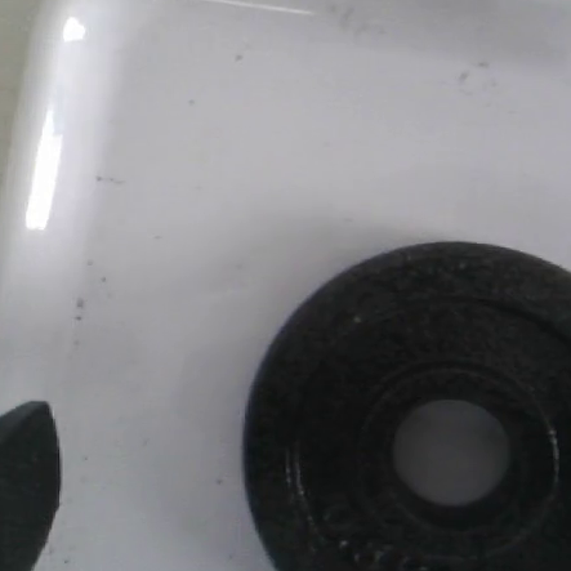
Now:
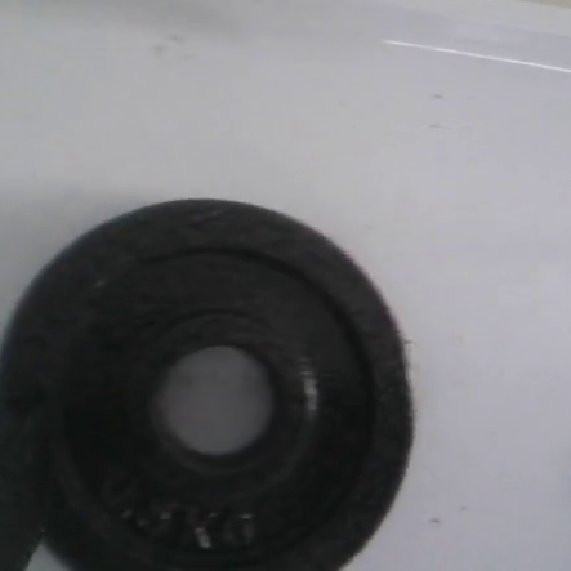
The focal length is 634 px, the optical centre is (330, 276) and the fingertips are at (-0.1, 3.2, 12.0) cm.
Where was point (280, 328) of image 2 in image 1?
[531, 392]
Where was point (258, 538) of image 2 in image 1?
out of view
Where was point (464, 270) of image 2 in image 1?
out of view
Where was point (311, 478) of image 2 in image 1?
[535, 560]
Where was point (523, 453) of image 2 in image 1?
out of view
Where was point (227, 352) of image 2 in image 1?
[471, 408]
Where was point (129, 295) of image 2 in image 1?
[382, 334]
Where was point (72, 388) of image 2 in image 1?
[316, 414]
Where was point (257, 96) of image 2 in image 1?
[557, 132]
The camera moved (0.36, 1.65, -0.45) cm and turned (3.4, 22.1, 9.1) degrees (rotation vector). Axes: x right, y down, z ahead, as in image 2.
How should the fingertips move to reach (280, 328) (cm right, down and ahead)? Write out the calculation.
Match in image 1: (531, 392)
Lens distortion: small
Without the rotation = (531, 392) rotated by (-3.4, -22.1, -9.1) degrees = (300, 412)
Shift in y = 412 − 328 = 84 px
Pixels from centre = 412 − 276 = 136 px
Depth = (focal length × move down − pixels from centre × move ahead) ÷ shift = (634 × 1.65 − 136 × (-0.45)) ÷ 84 = (1046.1 − (-61.2)) ÷ 84 = 1107.3 ÷ 84 = 13.2 cm
Right of the camera = (x − centre x) × depth ÷ focal length = (280 − 330) × 13.2 ÷ 634 = -1.0 cm
Down from the camera = (y − centre y) × depth ÷ focal length = (328 − 276) × 13.2 ÷ 634 = 1.1 cm
Offset = (right, down, depth) − fingertips = (-1.0, 1.1, 13.2) − (-0.1, 3.2, 12.0) = (-0.9, -2.1, 1.2) cm
Between the fingers? no
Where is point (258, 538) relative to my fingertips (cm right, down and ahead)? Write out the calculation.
Match in image 1: out of view, so can't triangulate
Depth ≈ 13.8 cm
Right of the camera = (x − centre x) × depth ÷ focal length = (258 − 330) × 13.8 ÷ 634 = -1.6 cm
Down from the camera = (y − centre y) × depth ÷ focal length = (538 − 276) × 13.8 ÷ 634 = 5.7 cm
Offset = (right, down, depth) − fingertips = (-1.6, 5.7, 13.8) − (-0.1, 3.2, 12.0) = (-1.5, 2.5, 1.8) cm
Between the fingers? no
